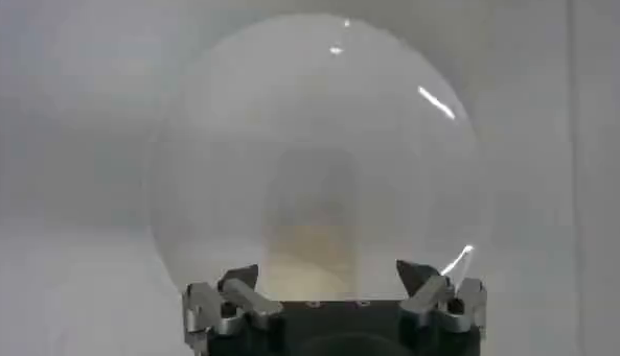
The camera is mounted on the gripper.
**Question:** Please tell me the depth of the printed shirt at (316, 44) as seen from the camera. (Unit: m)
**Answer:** No printed shirt in view

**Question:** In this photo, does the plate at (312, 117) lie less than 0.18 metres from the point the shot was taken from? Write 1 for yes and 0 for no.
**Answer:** 0

